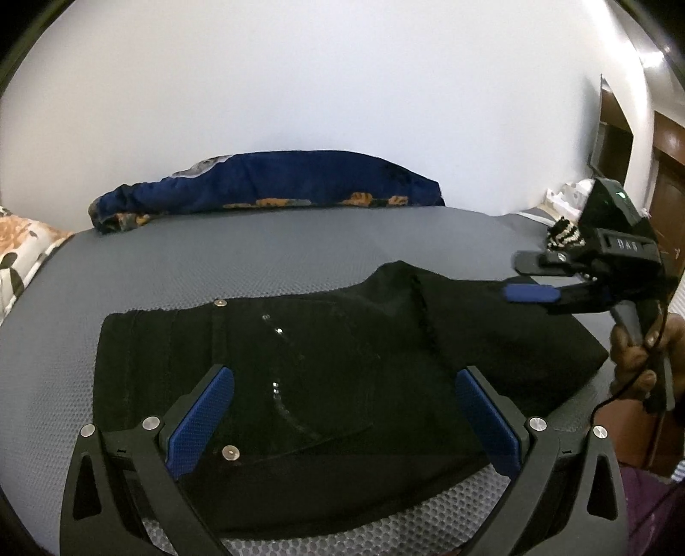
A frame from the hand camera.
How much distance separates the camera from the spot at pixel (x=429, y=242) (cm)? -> 45.6cm
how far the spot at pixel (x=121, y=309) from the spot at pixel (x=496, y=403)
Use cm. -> 34.3cm
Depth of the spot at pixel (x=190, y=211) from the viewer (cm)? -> 44.4cm
